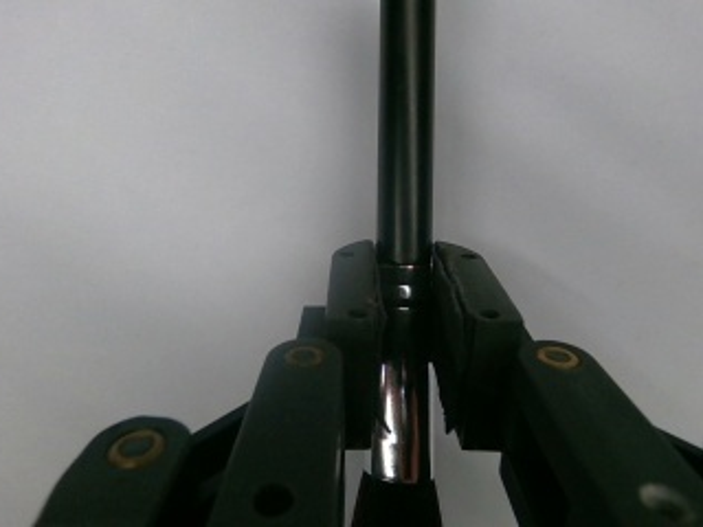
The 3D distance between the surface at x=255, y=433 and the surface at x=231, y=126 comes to 3.5 inches.
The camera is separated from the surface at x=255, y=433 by 2.2 inches.
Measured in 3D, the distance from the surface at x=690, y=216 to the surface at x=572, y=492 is 4.0 inches.
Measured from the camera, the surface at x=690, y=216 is 4.8 inches away.
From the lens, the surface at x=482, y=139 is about 4.8 inches away.
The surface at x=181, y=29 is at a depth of 4.9 inches.
